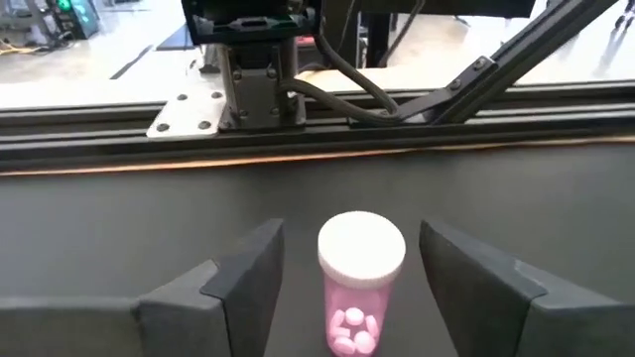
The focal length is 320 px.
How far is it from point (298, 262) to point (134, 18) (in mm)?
5141

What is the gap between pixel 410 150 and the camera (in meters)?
0.252

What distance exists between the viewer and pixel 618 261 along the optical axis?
0.170 metres

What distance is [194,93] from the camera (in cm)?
28.3

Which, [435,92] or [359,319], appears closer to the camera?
[359,319]

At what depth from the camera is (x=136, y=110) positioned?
0.897 feet

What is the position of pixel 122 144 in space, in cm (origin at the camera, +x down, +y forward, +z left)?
(-2.7, 23.2, 14.4)

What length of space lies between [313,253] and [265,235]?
0.091 metres

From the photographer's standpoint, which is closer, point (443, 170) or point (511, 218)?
point (511, 218)

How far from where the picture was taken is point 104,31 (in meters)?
3.748

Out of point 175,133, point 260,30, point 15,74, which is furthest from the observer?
point 15,74

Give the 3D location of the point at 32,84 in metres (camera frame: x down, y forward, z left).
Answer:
(-0.113, 0.371, 0.336)

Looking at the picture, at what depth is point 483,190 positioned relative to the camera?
0.217 metres

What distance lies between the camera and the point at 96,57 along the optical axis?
3.041 meters

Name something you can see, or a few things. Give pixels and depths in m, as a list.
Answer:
- pink medicine bottle [360, 282]: 0.089 m

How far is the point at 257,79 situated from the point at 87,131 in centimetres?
16.6

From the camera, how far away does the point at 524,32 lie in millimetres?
218

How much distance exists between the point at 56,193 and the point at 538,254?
308 millimetres
